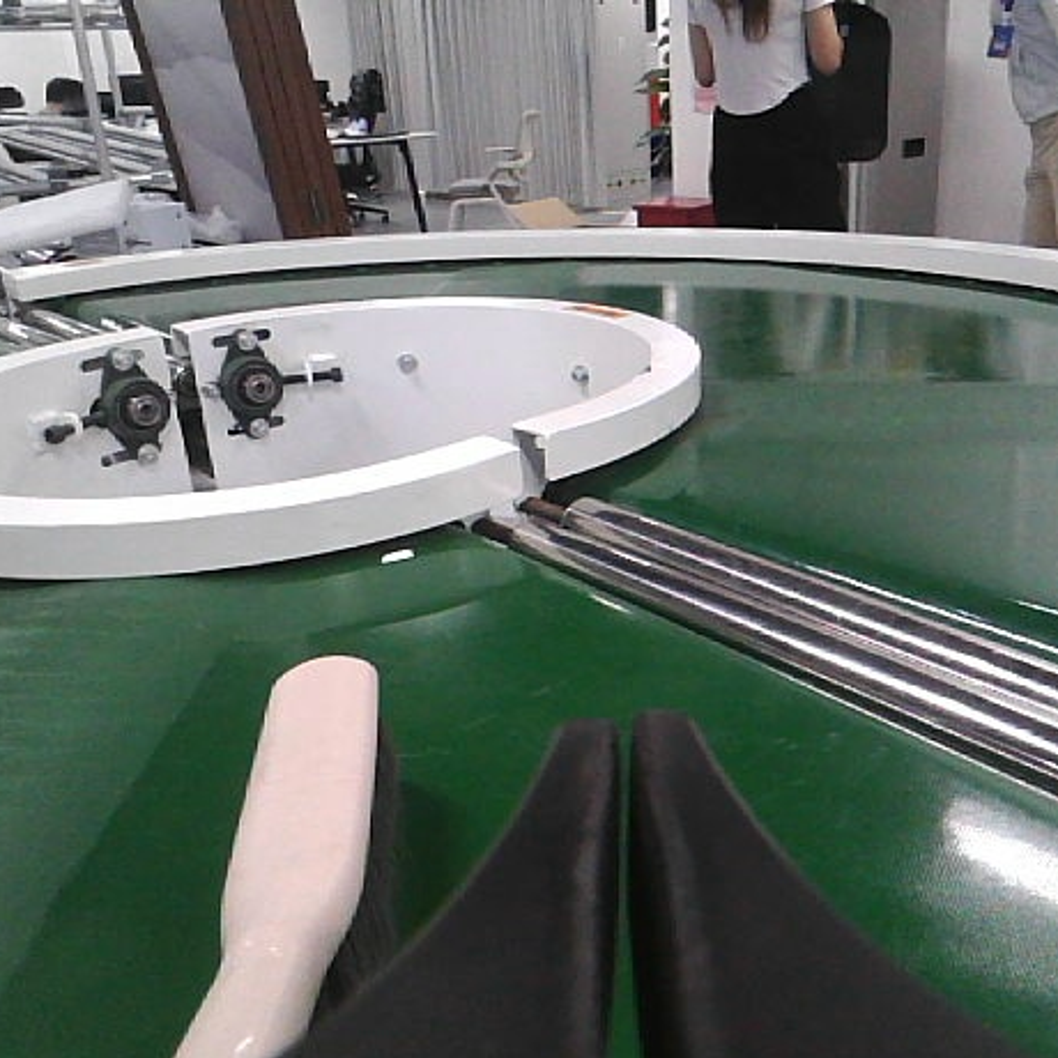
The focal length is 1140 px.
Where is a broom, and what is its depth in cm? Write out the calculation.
Location: (304, 829)
Opposite edges: (226, 872), (388, 919)
Apparent span = sqrt((388 - 226)**2 + (919 - 872)**2) = 169 px
Physical span ~ 4.5 cm
Distance = focal length * physical span / apparent span = 1140 * 4.5 / 169 = 30.4 cm
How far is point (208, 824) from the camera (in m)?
0.417
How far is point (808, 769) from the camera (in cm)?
42.9
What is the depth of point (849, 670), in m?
0.498
